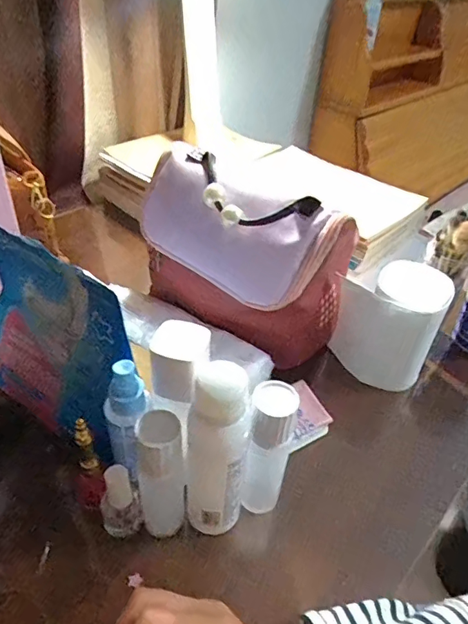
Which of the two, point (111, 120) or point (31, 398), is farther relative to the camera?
point (111, 120)

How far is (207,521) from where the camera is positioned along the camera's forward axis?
15.12 inches

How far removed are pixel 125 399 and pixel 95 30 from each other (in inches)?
24.75

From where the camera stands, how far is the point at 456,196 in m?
1.51

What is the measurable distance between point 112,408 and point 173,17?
679 millimetres

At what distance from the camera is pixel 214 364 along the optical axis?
323 millimetres

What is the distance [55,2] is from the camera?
0.61m

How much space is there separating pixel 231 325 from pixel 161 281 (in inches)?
4.32

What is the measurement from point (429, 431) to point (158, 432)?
1.727 feet

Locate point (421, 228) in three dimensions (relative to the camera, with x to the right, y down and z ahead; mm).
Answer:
(563, -251, 1394)

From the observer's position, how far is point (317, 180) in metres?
0.87

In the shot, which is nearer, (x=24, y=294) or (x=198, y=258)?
(x=24, y=294)

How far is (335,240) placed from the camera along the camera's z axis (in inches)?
17.53

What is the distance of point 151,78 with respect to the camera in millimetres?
817

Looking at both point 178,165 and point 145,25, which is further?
point 145,25

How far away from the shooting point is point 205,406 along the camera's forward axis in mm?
303

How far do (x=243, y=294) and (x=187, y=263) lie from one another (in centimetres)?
7.8

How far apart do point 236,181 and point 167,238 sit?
1.848ft

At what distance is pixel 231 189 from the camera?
41.73 inches

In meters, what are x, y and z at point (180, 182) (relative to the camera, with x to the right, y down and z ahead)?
(-0.060, -0.144, 0.517)

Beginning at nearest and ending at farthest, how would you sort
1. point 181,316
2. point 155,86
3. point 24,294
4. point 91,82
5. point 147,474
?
point 147,474
point 24,294
point 181,316
point 91,82
point 155,86

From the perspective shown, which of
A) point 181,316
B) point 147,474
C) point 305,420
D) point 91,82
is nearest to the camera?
point 147,474

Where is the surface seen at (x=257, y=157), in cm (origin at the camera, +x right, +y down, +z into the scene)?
(4.7, -31.1, 93.3)
